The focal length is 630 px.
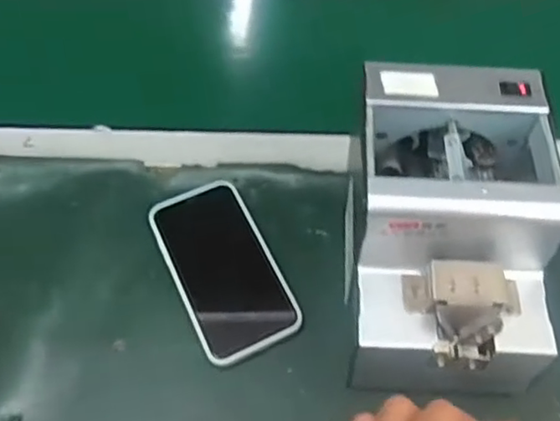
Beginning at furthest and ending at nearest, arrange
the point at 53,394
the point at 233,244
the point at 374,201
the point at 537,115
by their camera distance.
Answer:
the point at 233,244 > the point at 53,394 > the point at 537,115 > the point at 374,201

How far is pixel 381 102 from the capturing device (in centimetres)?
40.7

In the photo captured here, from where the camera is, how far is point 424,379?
16.98 inches

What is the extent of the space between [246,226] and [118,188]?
11.8 centimetres

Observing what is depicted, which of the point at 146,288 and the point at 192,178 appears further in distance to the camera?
the point at 192,178

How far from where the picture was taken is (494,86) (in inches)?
16.09

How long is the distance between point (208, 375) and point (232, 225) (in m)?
0.119

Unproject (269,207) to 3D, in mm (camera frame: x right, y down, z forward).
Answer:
(-8, -3, 521)

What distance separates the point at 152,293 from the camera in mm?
488

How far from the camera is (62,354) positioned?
46.5cm

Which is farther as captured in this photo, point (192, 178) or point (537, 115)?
point (192, 178)

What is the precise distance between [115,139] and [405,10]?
1.829ft

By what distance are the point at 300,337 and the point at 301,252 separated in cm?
6.8

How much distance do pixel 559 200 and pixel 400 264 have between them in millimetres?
106

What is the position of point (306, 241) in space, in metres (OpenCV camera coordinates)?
(0.022, 0.024, 0.502)

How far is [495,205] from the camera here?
0.358 metres

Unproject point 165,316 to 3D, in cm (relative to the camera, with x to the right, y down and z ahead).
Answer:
(-8.4, 7.8, 47.7)

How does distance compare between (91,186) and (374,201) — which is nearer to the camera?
(374,201)

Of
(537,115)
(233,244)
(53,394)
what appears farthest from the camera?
(233,244)

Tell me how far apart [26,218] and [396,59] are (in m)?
0.652

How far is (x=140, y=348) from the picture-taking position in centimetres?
46.6

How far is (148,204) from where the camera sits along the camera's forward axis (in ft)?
1.733

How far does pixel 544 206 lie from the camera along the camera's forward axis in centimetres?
35.6
